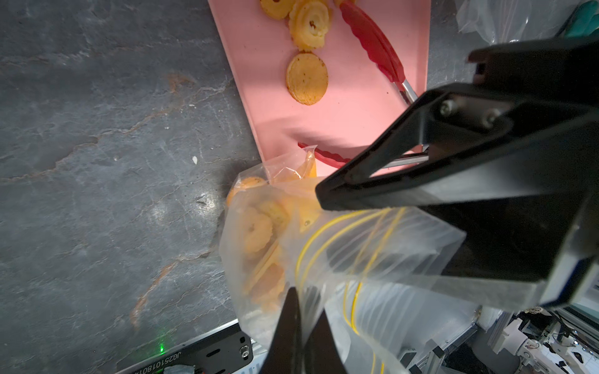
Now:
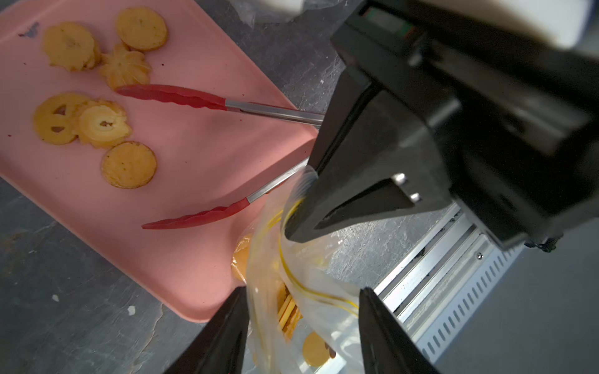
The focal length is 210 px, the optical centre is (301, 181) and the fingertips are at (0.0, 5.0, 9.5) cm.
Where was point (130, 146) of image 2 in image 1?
[317, 62]
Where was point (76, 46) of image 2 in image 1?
out of view
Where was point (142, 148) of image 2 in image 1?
[323, 71]
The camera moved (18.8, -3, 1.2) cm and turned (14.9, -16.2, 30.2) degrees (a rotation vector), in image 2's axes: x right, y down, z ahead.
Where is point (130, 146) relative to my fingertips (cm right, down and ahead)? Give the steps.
In image 1: (317, 62)
Lens distortion: small
Corrected for the turn = (317, 62) rotated by (-14.9, 16.2, -30.2) degrees = (327, 115)
Parallax in x = 327 - 130 = 197 px
Pixels from centre = 327 - 301 = 26 px
Depth = (focal length · move right - pixels from centre · move ahead) / parallax = (210 · 18.8 - 26 · 1.2) / 197 = (3948 - 31.2) / 197 = 3916.8 / 197 = 19.9 cm
Right of the camera ≈ -16.3 cm
Down from the camera ≈ -3.2 cm
Offset = (right, down, depth) - fingertips = (-16.3, -3.2, 19.9) - (0.0, 5.0, 9.5) = (-16.3, -8.2, 10.4) cm
If I closed now, would that point be between the fingertips? no
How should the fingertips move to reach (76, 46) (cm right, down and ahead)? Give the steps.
In image 1: out of view, so can't triangulate
Estimated depth ≈ 18.3 cm
Right of the camera ≈ -19.8 cm
Down from the camera ≈ -11.1 cm
Offset = (right, down, depth) - fingertips = (-19.8, -11.1, 18.3) - (0.0, 5.0, 9.5) = (-19.8, -16.1, 8.8) cm
If I closed now, would that point be between the fingertips? no
